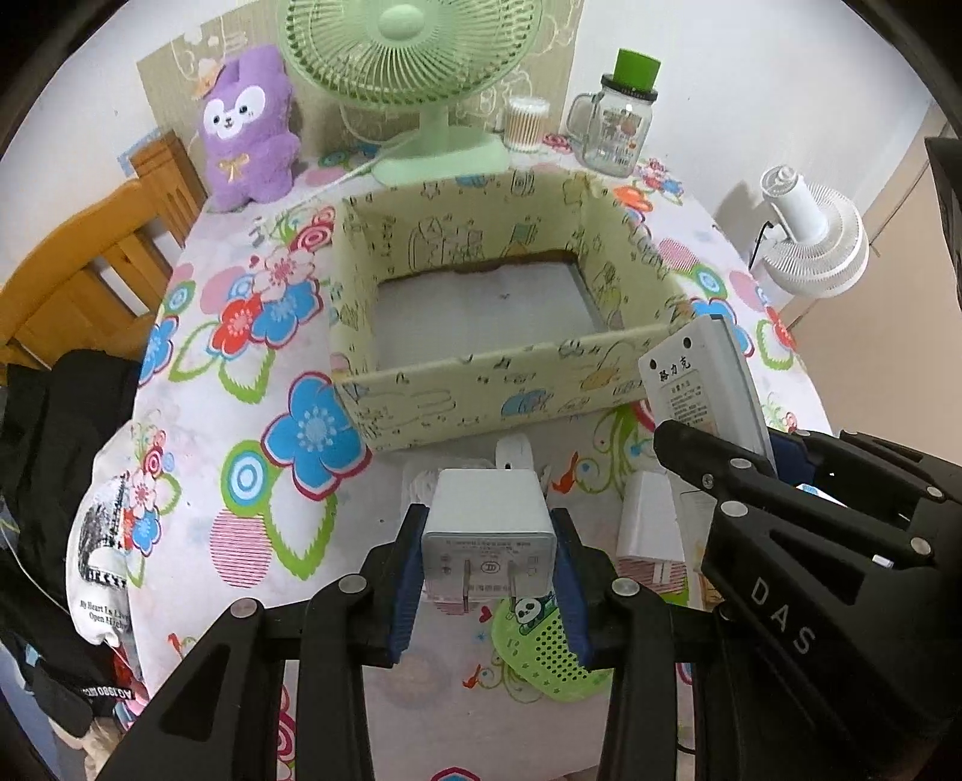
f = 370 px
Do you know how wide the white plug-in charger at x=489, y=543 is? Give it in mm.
38 millimetres
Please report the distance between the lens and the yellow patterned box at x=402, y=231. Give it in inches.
9.3 inches
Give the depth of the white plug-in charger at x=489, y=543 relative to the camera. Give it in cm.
10.1 centimetres
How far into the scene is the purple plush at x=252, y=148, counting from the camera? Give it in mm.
278 millimetres
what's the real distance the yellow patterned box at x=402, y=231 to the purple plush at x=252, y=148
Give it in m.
0.284 metres
